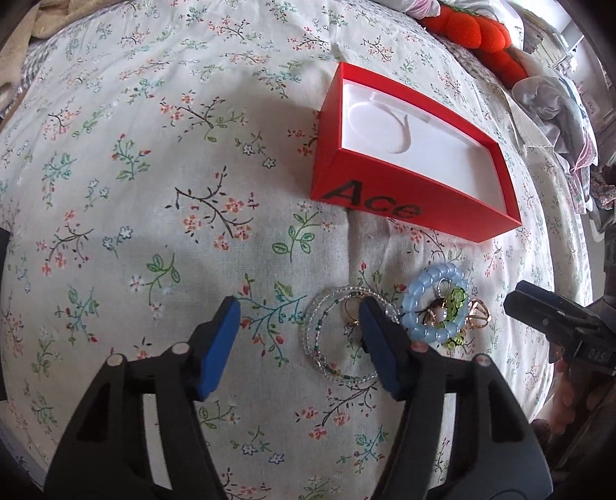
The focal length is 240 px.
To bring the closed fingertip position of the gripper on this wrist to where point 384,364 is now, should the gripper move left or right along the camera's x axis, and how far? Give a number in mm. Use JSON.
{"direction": "right", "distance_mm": 33}

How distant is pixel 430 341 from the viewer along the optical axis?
0.452 ft

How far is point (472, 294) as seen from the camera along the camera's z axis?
0.561 feet

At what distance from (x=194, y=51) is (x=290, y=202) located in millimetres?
230

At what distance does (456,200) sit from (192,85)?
9.02 inches

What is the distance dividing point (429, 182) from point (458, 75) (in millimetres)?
405

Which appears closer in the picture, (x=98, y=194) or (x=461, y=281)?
(x=98, y=194)

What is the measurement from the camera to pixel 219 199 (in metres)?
0.141

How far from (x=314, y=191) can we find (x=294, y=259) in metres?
0.045

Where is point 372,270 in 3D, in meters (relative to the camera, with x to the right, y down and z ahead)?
(0.051, 0.019, 0.155)

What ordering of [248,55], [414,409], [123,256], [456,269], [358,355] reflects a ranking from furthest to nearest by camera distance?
[248,55], [456,269], [358,355], [123,256], [414,409]

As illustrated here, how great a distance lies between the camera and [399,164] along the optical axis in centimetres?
13.9

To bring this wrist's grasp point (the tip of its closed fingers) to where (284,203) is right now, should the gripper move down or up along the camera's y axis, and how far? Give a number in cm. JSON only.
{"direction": "up", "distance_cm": 6.0}

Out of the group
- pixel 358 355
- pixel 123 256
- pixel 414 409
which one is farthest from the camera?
pixel 358 355

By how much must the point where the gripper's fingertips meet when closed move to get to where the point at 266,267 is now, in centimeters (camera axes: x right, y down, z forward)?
(-1.8, -2.0, 0.8)

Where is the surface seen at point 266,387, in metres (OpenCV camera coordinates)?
(-0.018, 0.085, 0.118)

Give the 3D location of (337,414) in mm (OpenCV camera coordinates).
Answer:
(25, 109, 120)

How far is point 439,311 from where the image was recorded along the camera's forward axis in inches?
5.83

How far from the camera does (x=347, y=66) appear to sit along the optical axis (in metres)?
0.133

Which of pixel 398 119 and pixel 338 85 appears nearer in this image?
pixel 338 85

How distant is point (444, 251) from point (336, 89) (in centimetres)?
14.7

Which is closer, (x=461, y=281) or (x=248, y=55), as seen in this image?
(x=461, y=281)

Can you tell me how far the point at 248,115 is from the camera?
16.1 cm

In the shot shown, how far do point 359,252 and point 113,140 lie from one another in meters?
0.208

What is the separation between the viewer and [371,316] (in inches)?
3.78

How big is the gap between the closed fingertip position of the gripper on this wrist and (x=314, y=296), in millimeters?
16

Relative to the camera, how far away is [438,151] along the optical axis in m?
0.152
